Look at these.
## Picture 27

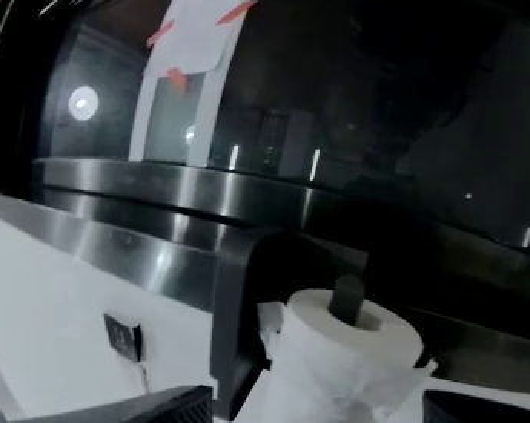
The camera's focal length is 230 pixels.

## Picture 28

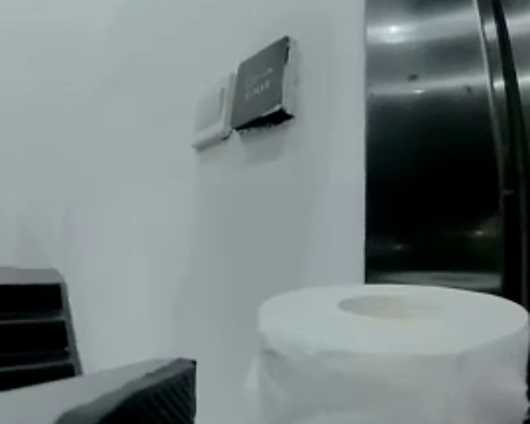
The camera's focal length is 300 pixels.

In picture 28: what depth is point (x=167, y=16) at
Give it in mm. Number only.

650

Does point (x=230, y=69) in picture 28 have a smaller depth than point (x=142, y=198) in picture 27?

yep

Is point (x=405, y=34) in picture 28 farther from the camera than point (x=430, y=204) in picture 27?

nope

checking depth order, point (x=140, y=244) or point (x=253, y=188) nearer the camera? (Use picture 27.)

point (x=140, y=244)

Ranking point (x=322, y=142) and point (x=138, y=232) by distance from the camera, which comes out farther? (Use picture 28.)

point (x=138, y=232)

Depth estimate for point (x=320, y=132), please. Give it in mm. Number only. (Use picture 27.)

432

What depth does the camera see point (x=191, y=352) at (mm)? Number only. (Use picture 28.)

398

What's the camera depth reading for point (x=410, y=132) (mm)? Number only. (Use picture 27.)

373

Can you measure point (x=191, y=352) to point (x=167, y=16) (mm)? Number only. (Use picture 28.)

699

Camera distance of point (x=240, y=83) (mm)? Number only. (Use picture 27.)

491

